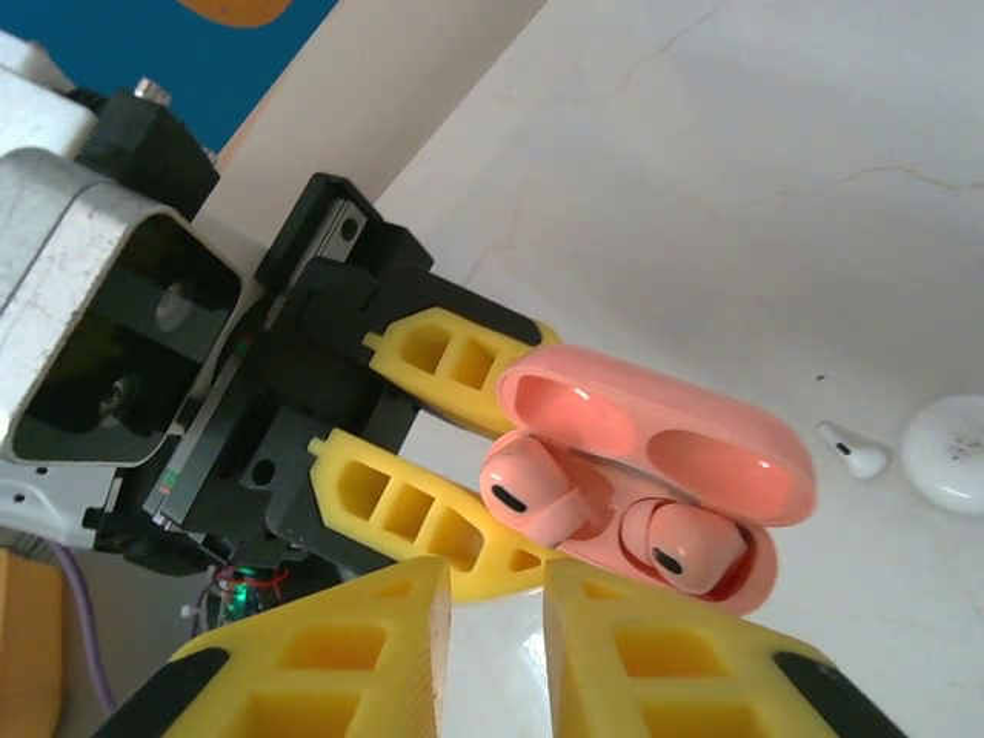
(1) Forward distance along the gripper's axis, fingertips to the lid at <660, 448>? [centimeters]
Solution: 2.2 cm
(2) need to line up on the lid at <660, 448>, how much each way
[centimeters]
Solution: right 2.9 cm / up 1.1 cm
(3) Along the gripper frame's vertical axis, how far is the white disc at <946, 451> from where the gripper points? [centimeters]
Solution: down 6.6 cm
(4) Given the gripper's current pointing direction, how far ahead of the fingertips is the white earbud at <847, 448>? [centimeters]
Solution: 15.9 cm
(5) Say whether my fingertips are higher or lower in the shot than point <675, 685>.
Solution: higher
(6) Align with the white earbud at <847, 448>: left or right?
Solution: right
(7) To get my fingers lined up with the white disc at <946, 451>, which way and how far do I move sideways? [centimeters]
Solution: right 18.3 cm
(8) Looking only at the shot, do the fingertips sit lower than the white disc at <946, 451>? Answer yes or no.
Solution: yes
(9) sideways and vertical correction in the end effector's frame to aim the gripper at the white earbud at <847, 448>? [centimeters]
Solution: right 15.9 cm / down 8.2 cm
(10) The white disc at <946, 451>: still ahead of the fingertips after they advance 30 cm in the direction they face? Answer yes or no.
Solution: no
